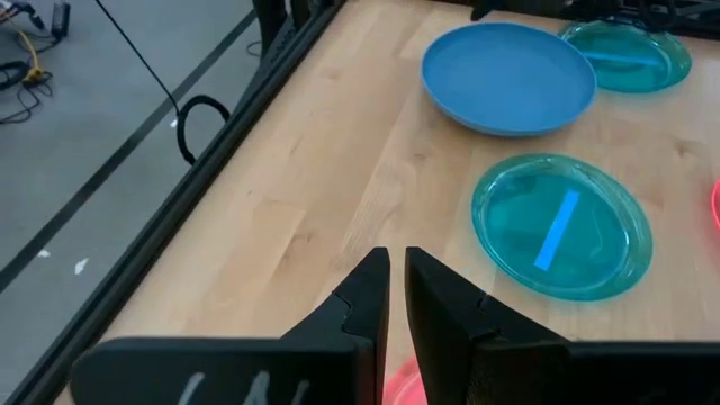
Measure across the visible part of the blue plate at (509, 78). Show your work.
True size ~ 19.7 cm
Opposite edges: (422, 79), (595, 79)
Size in the image = 595 - 422 = 173 px
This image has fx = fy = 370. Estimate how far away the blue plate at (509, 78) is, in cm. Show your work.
Depth = focal length * true size / size in the image = 370 * 19.7 / 173 = 42.1 cm
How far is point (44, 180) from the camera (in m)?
1.548
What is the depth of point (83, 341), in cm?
29.5
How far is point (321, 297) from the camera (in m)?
0.317
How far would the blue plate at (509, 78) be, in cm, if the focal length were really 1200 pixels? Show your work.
Depth = focal length * true size / size in the image = 1200 * 19.7 / 173 = 136.6 cm
